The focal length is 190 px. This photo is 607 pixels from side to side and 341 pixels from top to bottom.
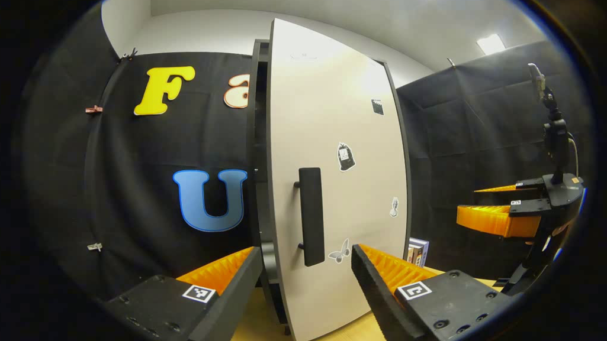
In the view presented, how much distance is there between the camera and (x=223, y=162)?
0.76 meters

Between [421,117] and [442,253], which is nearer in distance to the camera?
[442,253]

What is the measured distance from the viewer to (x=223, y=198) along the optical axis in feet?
2.43

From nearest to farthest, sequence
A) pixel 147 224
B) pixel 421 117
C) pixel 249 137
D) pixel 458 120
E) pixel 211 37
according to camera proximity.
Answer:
pixel 249 137, pixel 147 224, pixel 211 37, pixel 458 120, pixel 421 117

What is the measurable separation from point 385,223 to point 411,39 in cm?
248.4

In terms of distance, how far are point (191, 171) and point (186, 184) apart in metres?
0.06

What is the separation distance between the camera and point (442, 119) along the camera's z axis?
1107 mm

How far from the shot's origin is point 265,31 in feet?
3.42

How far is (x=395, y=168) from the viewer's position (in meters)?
0.39

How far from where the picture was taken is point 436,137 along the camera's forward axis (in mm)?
1161

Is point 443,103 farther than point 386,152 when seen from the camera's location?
Yes

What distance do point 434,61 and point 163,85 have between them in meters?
3.13

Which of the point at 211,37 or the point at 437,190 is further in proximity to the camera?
the point at 437,190

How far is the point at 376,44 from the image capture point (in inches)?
64.11

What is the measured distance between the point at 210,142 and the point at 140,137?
35.6 centimetres

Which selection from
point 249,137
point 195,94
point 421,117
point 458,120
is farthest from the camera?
point 421,117

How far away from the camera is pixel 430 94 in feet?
3.85

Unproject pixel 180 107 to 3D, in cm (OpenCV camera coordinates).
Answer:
(-57.4, -32.0, 69.9)

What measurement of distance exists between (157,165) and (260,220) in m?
0.63

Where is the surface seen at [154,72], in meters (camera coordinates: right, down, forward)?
(-0.801, -0.576, 0.637)

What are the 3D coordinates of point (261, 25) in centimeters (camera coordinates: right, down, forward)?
(-33.6, -130.0, 104.7)

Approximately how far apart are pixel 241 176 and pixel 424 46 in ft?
8.74

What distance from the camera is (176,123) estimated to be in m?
0.69
